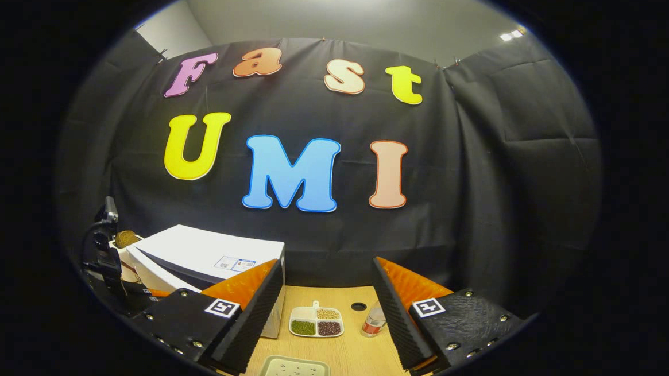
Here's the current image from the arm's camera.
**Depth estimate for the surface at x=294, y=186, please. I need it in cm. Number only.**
62.3

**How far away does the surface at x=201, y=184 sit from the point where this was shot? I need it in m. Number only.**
0.555

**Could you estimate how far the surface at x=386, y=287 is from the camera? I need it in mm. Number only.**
101

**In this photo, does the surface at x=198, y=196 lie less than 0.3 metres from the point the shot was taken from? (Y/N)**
N

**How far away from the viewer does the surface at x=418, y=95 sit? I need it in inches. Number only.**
28.3

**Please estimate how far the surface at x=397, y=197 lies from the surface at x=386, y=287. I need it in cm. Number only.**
62.7

